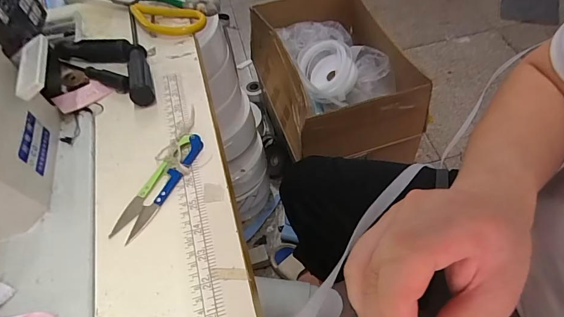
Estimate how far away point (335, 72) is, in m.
0.988
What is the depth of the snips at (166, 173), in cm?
32.6
